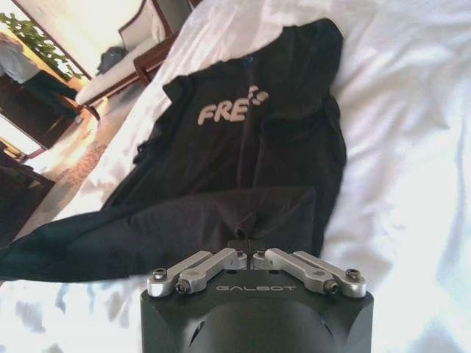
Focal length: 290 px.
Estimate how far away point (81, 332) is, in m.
0.369
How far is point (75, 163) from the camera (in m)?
3.086
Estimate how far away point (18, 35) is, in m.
4.490
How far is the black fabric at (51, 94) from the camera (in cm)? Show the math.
Physical size ≈ 39.8 cm
Edges: (46, 103), (61, 81)
Size in pixels = √((61 − 46)² + (103 − 81)²) = 27 px
Distance from the camera = focal length × physical size / size in pixels = 290 × 39.8 / 27 = 427.5 cm
